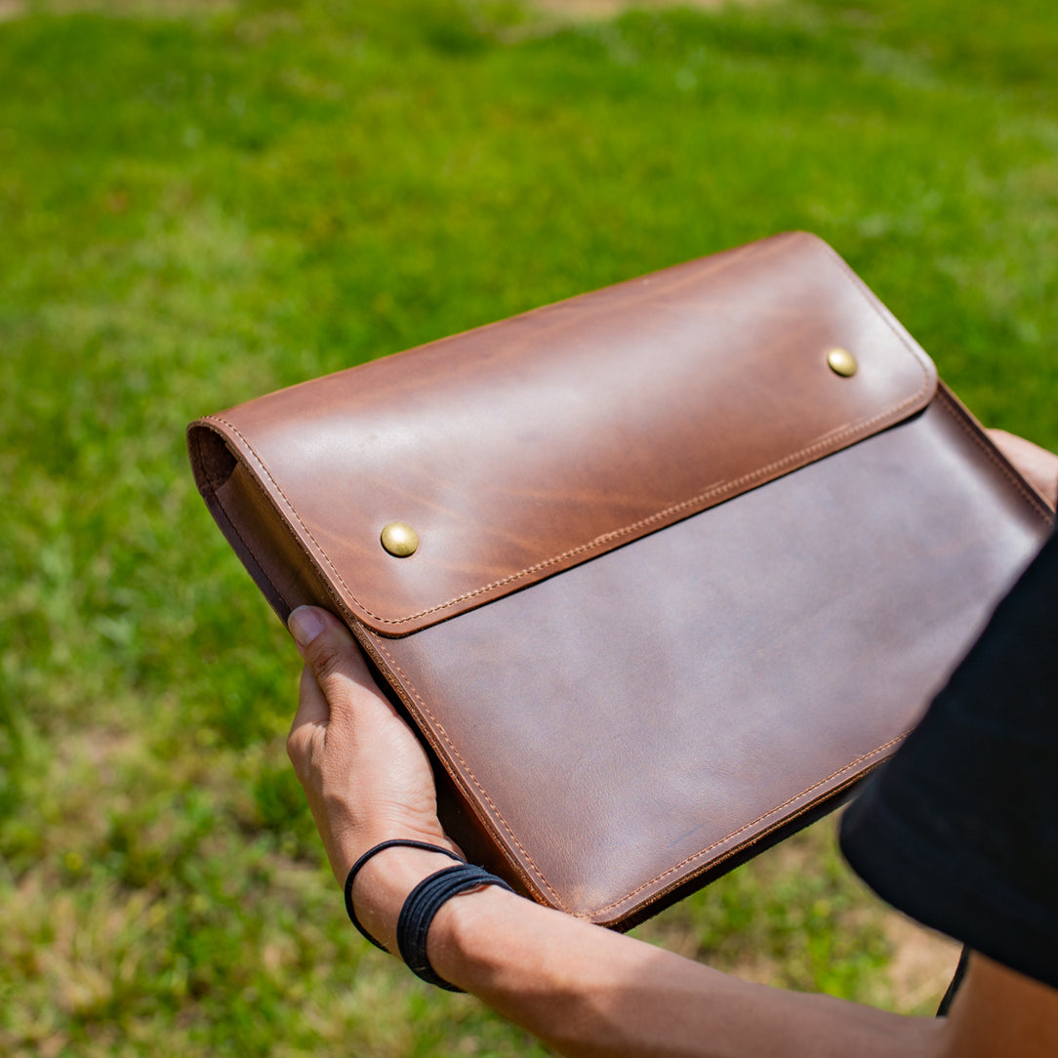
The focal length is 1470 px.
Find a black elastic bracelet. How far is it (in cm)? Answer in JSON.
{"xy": [427, 912], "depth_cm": 54.9}
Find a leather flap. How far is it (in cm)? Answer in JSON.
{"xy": [567, 425], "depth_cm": 67.3}
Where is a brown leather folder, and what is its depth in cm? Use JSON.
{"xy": [639, 559], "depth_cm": 66.3}
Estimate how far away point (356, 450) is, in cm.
63.5
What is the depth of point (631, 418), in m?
0.688
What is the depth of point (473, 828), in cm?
60.0
